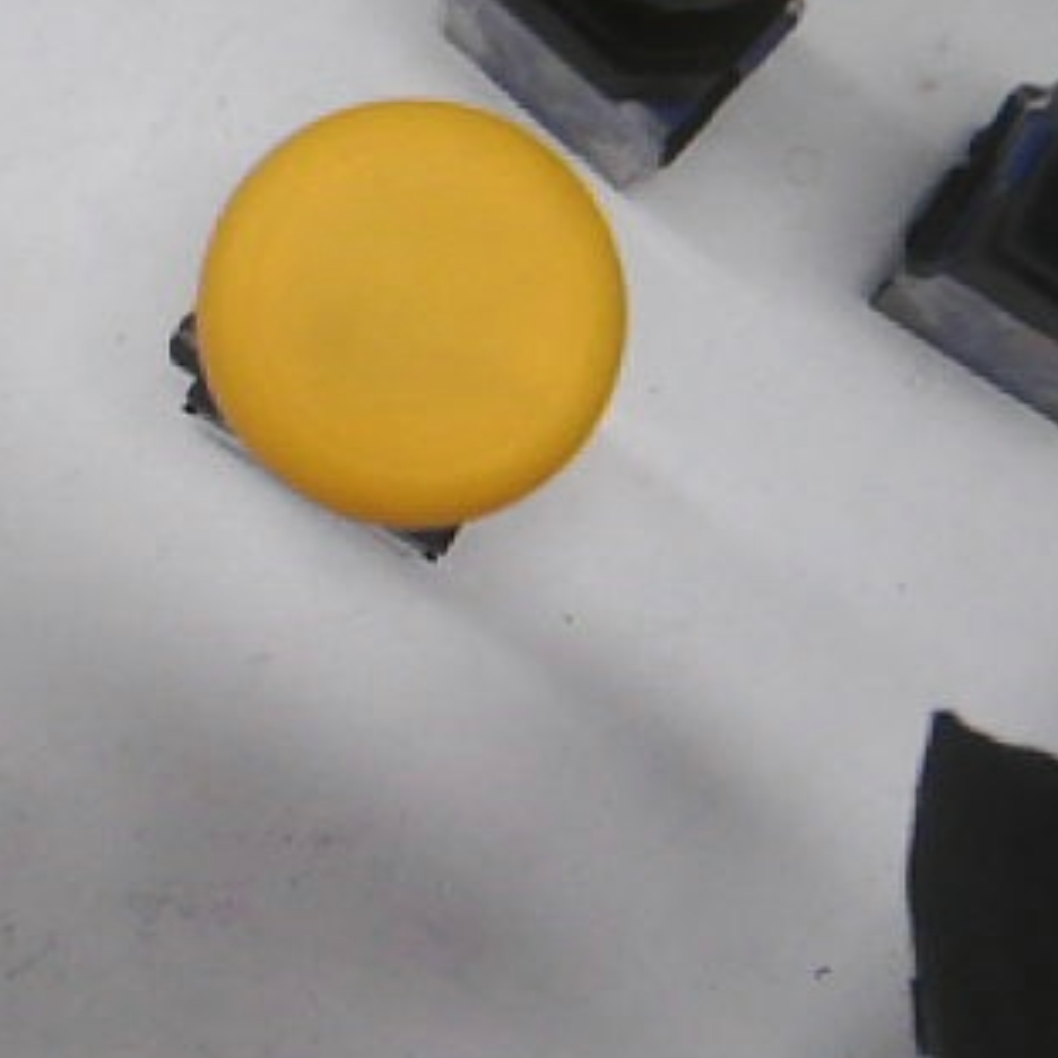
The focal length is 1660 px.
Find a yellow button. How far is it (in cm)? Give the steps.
Position in the image: (412, 303)
Endpoints: (221, 216), (603, 407)
Size in pixels = sqrt((603 - 221)^2 + (407 - 216)^2) = 427 px
Actual size ≈ 3.8 cm
Depth = focal length * actual size / size in pixels = 1660 * 3.8 / 427 = 14.8 cm
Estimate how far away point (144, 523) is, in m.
0.218
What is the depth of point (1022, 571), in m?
0.220
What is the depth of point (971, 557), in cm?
22.0
